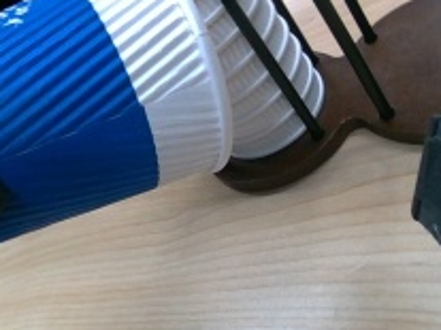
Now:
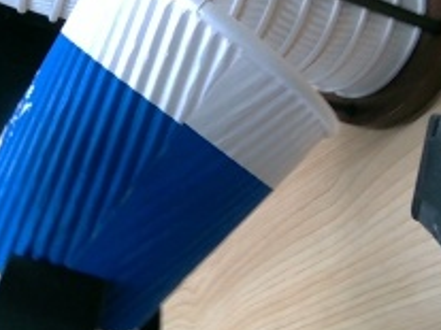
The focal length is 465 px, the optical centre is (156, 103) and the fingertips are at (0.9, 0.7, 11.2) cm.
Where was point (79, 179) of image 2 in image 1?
[40, 102]
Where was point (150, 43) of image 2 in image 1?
[153, 35]
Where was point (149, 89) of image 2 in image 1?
[133, 67]
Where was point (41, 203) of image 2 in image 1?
out of view
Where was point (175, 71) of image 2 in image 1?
[159, 66]
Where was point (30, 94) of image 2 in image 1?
[22, 13]
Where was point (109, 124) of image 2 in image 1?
[89, 75]
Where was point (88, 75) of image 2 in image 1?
[90, 29]
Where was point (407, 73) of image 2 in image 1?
[281, 157]
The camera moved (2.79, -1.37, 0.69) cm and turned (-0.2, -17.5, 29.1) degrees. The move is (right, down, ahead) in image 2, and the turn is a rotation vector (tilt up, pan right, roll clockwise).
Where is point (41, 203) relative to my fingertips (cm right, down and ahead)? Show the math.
In image 1: out of view, so can't triangulate
Depth ≈ 8.8 cm
Right of the camera = (x − centre x) × depth / focal length = (41 − 156) × 8.8 / 465 = -2.2 cm
Down from the camera = (y − centre y) × depth / focal length = (203 − 103) × 8.8 / 465 = 1.9 cm
Offset = (right, down, depth) − fingertips = (-2.2, 1.9, 8.8) − (0.9, 0.7, 11.2) = (-3.1, 1.2, -2.4) cm
Between the fingers? maybe
